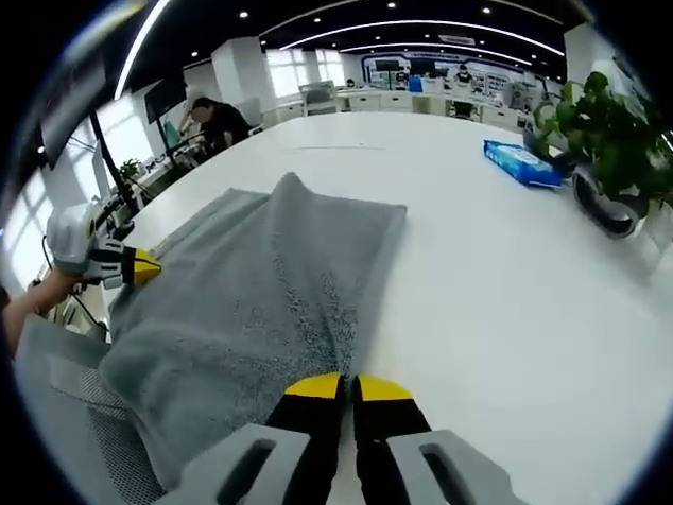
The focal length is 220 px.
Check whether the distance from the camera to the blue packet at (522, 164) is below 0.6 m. Yes
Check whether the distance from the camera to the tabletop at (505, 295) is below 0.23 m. Yes
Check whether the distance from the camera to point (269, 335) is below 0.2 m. Yes
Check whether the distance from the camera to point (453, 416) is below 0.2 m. Yes
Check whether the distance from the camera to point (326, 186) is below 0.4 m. Yes
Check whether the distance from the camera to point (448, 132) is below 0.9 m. Yes
